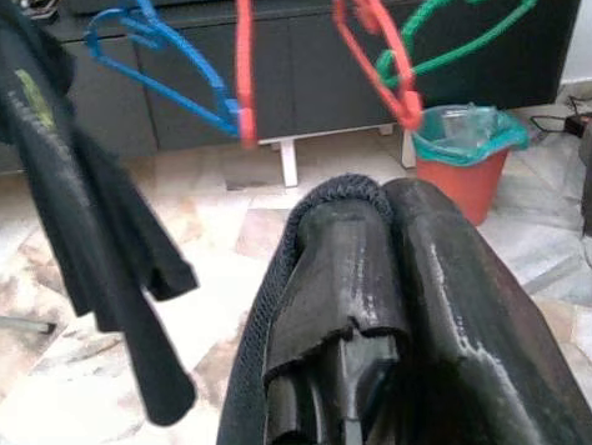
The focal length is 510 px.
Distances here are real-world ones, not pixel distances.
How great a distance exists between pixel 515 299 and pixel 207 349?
1.072 meters

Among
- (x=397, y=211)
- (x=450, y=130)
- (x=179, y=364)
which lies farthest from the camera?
(x=450, y=130)

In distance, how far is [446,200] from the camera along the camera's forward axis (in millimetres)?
89

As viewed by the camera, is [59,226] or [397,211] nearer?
[397,211]

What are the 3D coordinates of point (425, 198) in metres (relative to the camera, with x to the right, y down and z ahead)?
(0.022, -0.004, 0.087)

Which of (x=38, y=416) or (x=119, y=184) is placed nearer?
(x=119, y=184)

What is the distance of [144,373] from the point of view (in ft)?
2.277

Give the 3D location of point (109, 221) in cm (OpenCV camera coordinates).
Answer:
(-20.0, -0.1, 54.6)

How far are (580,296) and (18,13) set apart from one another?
1.158m

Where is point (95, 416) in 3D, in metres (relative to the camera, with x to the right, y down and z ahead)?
(-0.381, 0.369, 0.974)

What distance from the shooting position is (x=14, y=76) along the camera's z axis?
0.552m

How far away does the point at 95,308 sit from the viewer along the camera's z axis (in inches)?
32.40

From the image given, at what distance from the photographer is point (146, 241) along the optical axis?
56.8cm

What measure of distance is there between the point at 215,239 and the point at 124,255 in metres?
0.807

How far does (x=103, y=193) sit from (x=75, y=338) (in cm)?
73.3

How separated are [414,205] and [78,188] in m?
0.495

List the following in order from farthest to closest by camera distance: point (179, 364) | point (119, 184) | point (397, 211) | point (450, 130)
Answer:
point (450, 130)
point (179, 364)
point (119, 184)
point (397, 211)

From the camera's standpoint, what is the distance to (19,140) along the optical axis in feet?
2.380

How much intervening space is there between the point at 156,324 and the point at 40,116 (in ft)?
0.962

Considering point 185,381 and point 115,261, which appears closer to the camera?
point 115,261

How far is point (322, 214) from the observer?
0.082 metres

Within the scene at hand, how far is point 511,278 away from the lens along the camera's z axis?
7.4 centimetres

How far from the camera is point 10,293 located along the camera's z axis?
1267mm
